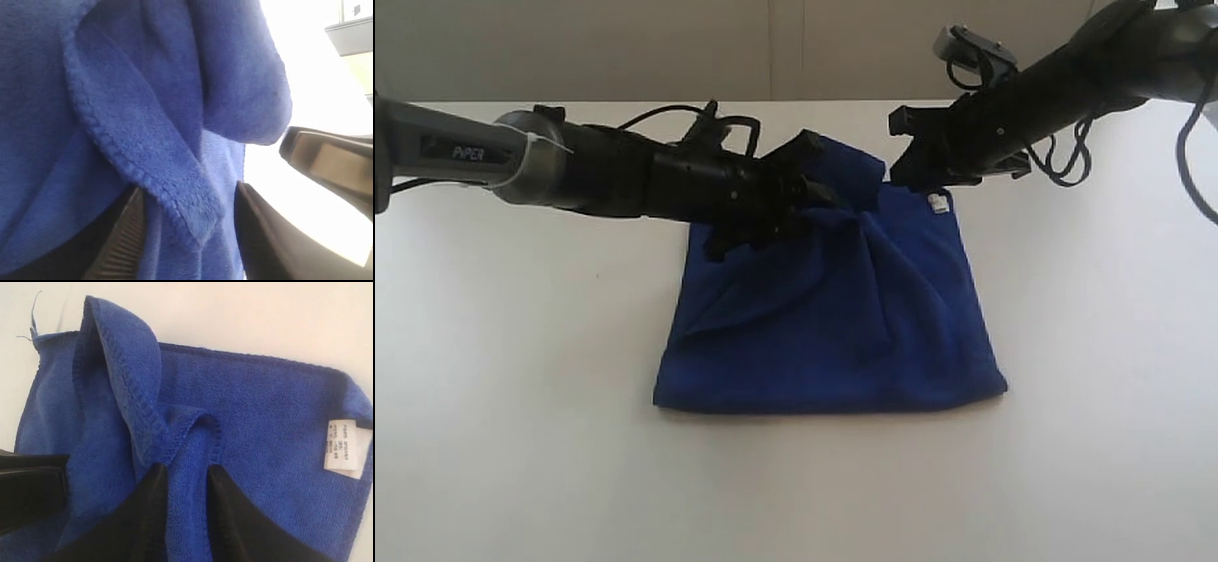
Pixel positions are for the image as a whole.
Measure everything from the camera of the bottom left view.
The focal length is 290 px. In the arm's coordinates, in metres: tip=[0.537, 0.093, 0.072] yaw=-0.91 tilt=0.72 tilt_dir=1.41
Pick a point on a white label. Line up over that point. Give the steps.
White label: pixel (348, 447)
Spot straight below the gripper: (236, 477)
Offset right in the image ~ 0.060 m
Offset up in the image ~ 0.018 m
Image right, in the arm's axes = (cos(yaw), sin(yaw)) = (cos(-0.91), sin(-0.91)) = (0.614, -0.790)
Image up, in the arm's axes = (-sin(yaw), cos(yaw)) = (0.790, 0.614)
Move = offset right * image right + offset up * image up = 0.060 * (0.614, -0.790) + 0.018 * (0.790, 0.614) = (0.051, -0.036) m
Goal = tip + move = (0.537, 0.093) + (0.051, -0.036) = (0.588, 0.057) m
Length of the move = sqrt(0.051**2 + (-0.036)**2) = 0.062 m
Lined up already (within 0.02 m)? 0.062 >= 0.02, so no
